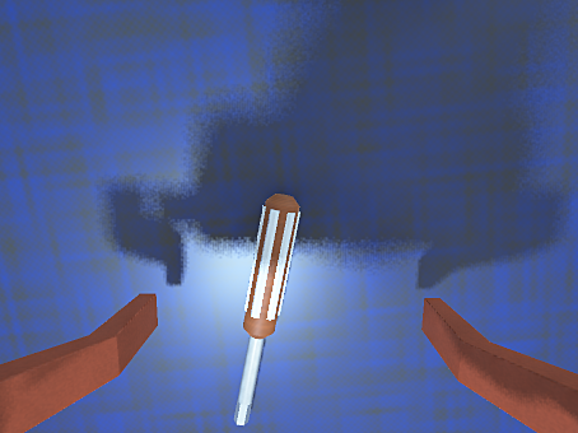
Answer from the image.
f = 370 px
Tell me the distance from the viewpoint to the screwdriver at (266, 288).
13.6 centimetres.
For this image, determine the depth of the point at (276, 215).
13.1 centimetres.
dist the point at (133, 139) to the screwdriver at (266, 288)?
7.5 centimetres.
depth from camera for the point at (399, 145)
14.0 centimetres.
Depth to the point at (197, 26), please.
13.3 centimetres.
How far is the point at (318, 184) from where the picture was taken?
14.3 centimetres.
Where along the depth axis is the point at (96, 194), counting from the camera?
14.4 centimetres.
